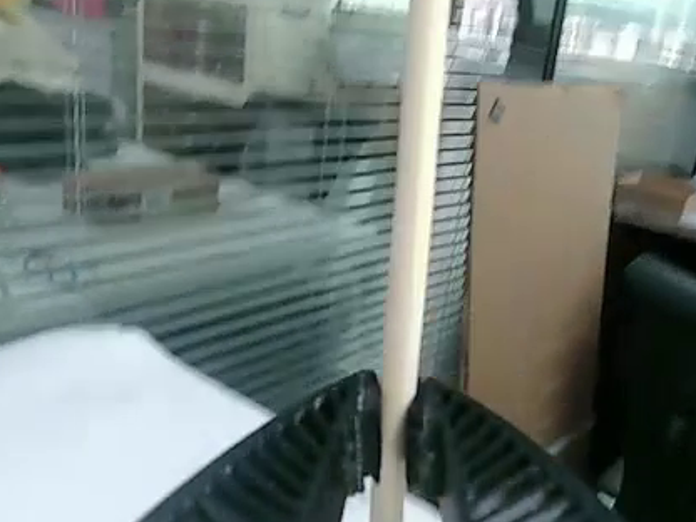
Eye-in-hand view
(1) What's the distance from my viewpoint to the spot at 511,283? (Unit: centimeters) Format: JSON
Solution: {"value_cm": 123.5}
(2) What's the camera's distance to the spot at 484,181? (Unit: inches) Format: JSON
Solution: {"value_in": 43.4}
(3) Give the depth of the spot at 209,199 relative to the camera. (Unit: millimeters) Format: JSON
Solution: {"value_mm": 838}
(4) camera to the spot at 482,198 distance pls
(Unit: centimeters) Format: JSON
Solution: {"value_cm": 111.2}
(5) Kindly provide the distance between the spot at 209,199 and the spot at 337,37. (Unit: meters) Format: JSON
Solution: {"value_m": 0.248}
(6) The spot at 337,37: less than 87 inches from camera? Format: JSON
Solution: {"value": true}
